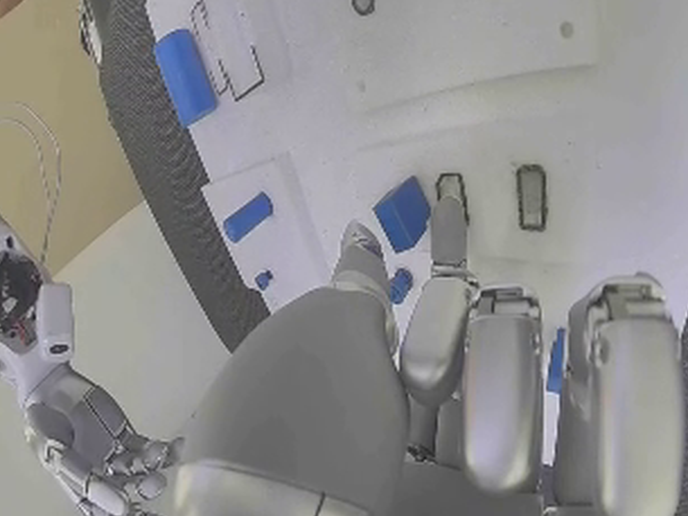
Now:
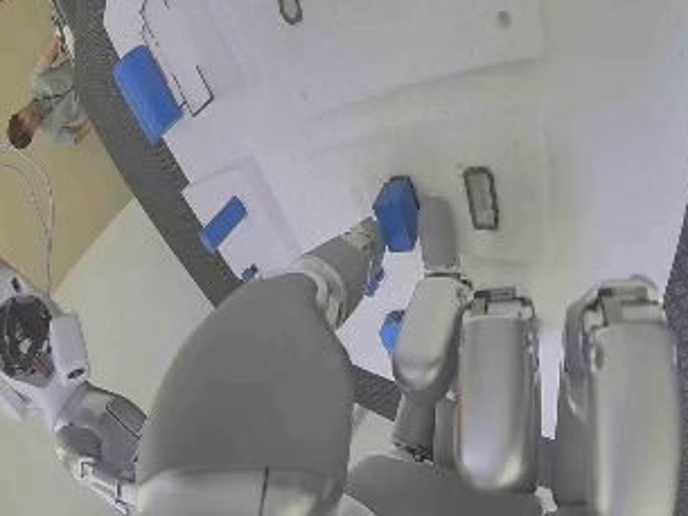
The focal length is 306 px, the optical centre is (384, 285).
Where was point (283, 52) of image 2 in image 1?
[347, 41]
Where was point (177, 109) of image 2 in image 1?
[215, 96]
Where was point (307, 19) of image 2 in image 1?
[379, 12]
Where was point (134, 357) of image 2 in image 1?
[122, 363]
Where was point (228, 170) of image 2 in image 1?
[262, 162]
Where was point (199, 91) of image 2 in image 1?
[249, 72]
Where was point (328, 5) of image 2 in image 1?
[402, 0]
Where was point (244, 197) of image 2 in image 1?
[273, 193]
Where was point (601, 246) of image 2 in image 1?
[636, 253]
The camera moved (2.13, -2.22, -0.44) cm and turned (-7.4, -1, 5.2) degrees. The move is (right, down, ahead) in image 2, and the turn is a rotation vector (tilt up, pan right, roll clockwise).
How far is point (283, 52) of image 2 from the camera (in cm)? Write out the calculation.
Match in image 1: (347, 41)
Lens distortion: too large to triangulate
Depth ~ 11.9 cm
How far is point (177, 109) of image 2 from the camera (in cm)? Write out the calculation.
Match in image 1: (215, 96)
Lens distortion: too large to triangulate
Depth ~ 19.5 cm
